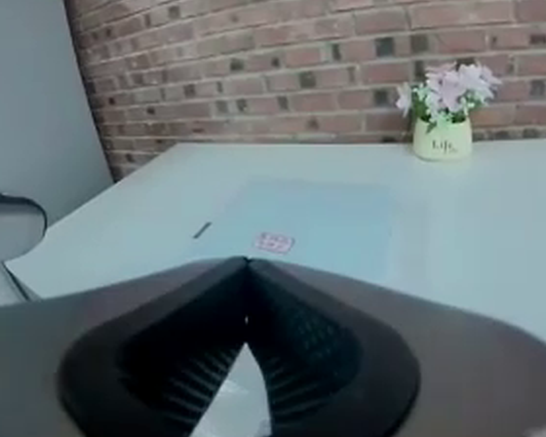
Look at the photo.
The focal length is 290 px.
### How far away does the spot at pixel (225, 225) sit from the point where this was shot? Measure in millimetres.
414 millimetres

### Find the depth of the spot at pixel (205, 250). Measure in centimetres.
38 centimetres

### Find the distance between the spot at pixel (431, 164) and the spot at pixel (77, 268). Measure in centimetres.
68 centimetres

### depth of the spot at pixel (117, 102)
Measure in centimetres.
89 centimetres

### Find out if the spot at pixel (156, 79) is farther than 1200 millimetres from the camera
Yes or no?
no

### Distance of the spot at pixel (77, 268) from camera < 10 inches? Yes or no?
no

